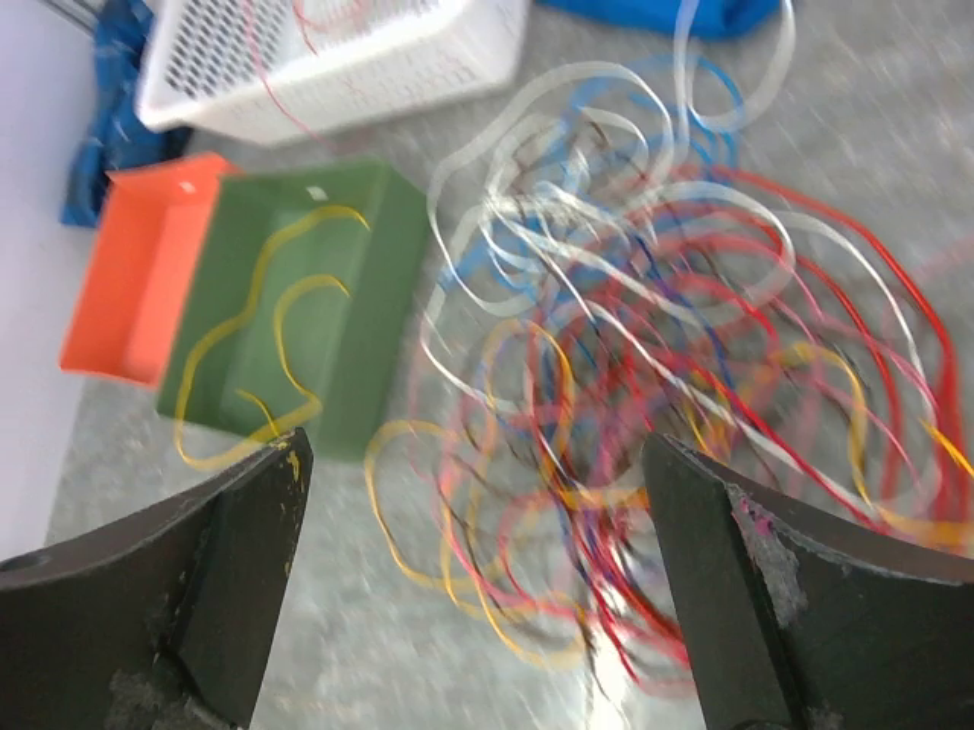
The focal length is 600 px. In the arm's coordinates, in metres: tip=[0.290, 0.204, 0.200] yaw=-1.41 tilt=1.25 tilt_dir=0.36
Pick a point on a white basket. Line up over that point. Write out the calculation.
White basket: pixel (411, 53)
Where the gripper would land: (672, 507)
Gap right in the picture ≈ -0.103 m
Gap up in the picture ≈ 0.270 m
Picture right, in the arm's axes = (cos(yaw), sin(yaw)) = (cos(-1.41), sin(-1.41)) = (0.160, -0.987)
Picture up, in the arm's axes = (-sin(yaw), cos(yaw)) = (0.987, 0.160)
Move = gap right · picture right + gap up · picture up = -0.103 · (0.160, -0.987) + 0.270 · (0.987, 0.160) = (0.250, 0.145) m
New position = tip + move = (0.290, 0.204) + (0.250, 0.145) = (0.540, 0.349) m
Length of the move = √(0.250² + 0.145²) = 0.289 m
Lined up to begin with (within 0.02 m)? 0.289 ≥ 0.02, so no
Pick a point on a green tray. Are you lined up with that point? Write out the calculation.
Green tray: pixel (340, 338)
Where the gripper would land: (672, 507)
Gap right in the picture ≈ -0.175 m
Gap up in the picture ≈ 0.107 m
Picture right, in the arm's axes = (cos(yaw), sin(yaw)) = (cos(-1.41), sin(-1.41)) = (0.160, -0.987)
Picture up, in the arm's axes = (-sin(yaw), cos(yaw)) = (0.987, 0.160)
Move = gap right · picture right + gap up · picture up = -0.175 · (0.160, -0.987) + 0.107 · (0.987, 0.160) = (0.078, 0.190) m
New position = tip + move = (0.290, 0.204) + (0.078, 0.190) = (0.368, 0.394) m
Length of the move = √(0.078² + 0.190²) = 0.205 m
Lined up (within 0.02 m)? 0.205 ≥ 0.02, so no
